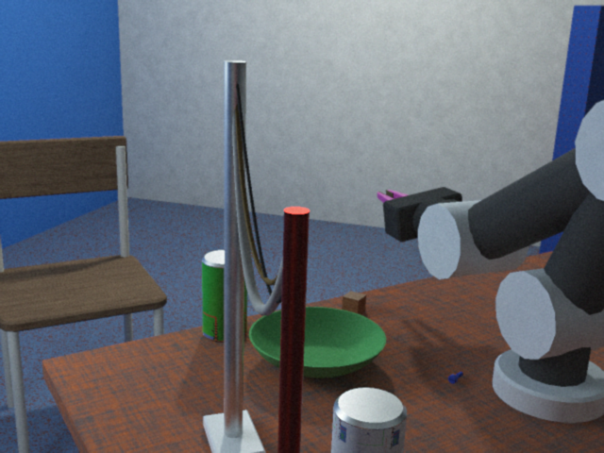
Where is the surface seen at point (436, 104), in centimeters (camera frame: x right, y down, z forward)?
(77.5, -70.4, 395.4)

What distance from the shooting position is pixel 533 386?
836 mm

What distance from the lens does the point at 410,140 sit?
4055 mm

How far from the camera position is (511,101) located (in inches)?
150.60

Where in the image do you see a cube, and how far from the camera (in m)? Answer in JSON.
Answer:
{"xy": [354, 302], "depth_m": 1.096}

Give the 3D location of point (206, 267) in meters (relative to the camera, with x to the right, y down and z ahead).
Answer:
(-0.135, 0.058, 0.970)

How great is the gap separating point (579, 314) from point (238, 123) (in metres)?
0.46

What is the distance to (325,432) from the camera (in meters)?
0.79

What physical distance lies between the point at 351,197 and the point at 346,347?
3306mm

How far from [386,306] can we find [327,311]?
0.16m

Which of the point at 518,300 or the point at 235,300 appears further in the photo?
the point at 518,300

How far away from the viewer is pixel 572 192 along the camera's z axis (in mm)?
764

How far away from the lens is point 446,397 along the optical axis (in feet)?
2.86

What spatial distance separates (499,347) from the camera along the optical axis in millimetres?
1011

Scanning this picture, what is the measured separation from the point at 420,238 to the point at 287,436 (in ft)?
1.78

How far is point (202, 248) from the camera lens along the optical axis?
3.75 meters

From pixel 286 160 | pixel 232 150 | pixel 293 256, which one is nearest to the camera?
pixel 293 256

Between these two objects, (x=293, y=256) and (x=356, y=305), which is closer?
(x=293, y=256)
